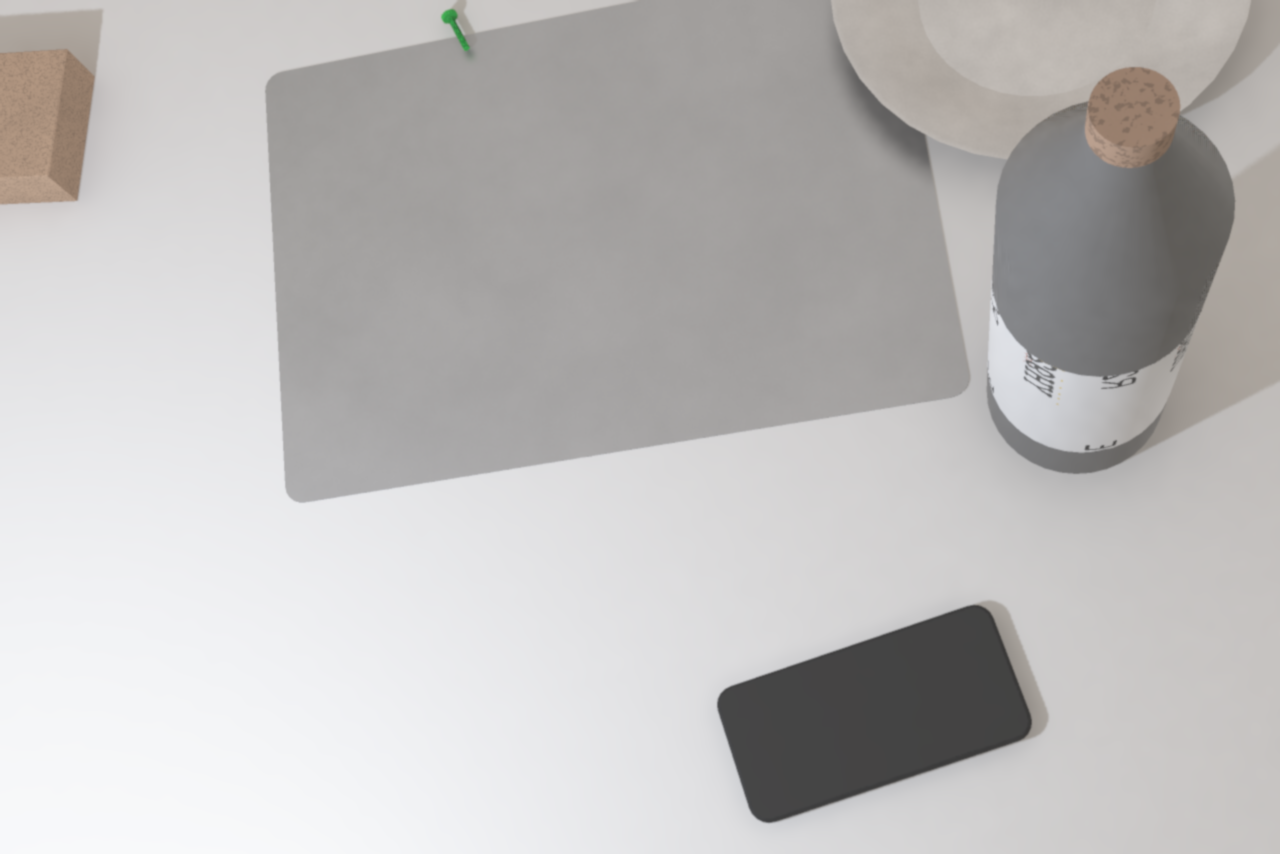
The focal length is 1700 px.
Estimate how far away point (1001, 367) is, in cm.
77.3
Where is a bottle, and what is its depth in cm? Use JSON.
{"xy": [1101, 271], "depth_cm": 62.1}
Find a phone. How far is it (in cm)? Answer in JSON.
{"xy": [873, 714], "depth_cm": 82.8}
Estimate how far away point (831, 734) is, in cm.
82.8
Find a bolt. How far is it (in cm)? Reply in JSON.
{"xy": [451, 19], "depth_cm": 98.5}
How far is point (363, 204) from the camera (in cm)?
96.8
